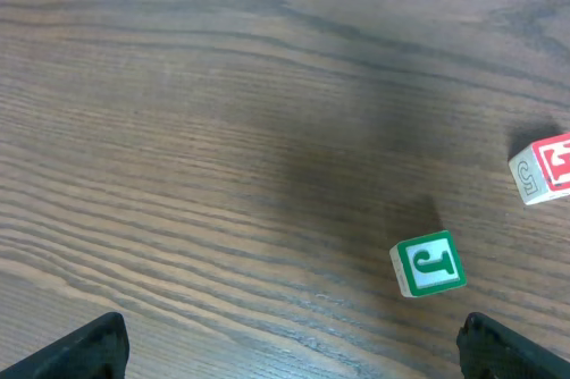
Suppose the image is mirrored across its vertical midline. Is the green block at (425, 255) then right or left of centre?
Left.

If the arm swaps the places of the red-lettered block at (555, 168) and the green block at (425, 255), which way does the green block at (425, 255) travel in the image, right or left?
Right.

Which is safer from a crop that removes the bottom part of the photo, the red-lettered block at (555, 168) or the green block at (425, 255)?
The red-lettered block.

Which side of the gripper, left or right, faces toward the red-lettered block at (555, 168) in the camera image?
Right.

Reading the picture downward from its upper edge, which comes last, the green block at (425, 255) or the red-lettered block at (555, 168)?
The green block.

